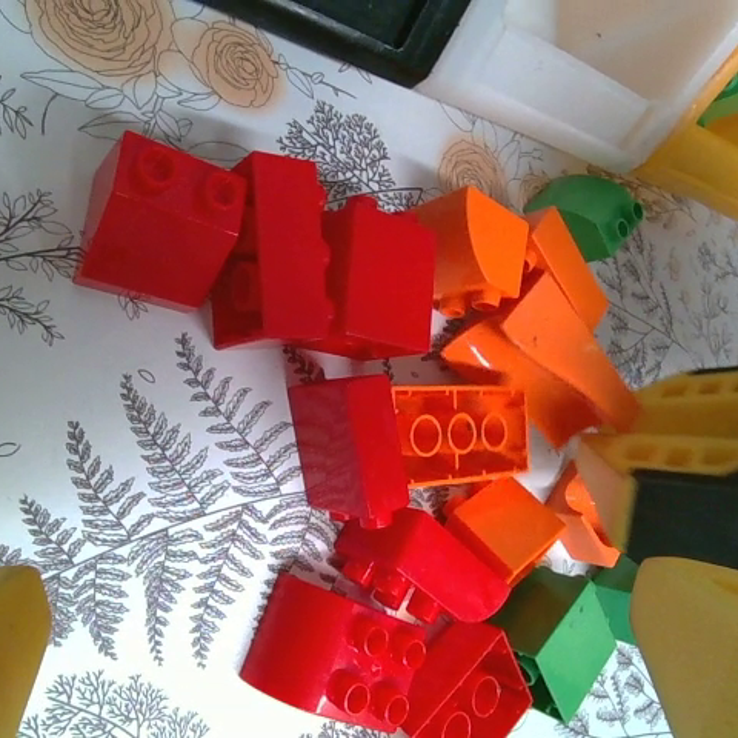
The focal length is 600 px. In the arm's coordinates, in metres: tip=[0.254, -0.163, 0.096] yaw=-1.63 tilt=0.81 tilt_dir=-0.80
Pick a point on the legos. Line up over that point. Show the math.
Legos: pixel (354, 446)
Going straight down, the gripper lands at: (159, 528)
Offset right in the image ≈ 0.043 m
Offset up in the image ≈ 0.022 m
Image right, in the arm's axes = (cos(yaw), sin(yaw)) = (cos(-1.63), sin(-1.63)) = (-0.059, -0.998)
Image up, in the arm's axes = (-sin(yaw), cos(yaw)) = (0.998, -0.059)
Move = offset right × image right + offset up × image up = 0.043 × (-0.059, -0.998) + 0.022 × (0.998, -0.059) = (0.019, -0.044) m
Goal = tip + move = (0.254, -0.163) + (0.019, -0.044) = (0.273, -0.207) m
Length of the move = √(0.019² + (-0.044)²) = 0.048 m
Lined up before moving (within 0.02 m)? 0.048 ≥ 0.02, so no
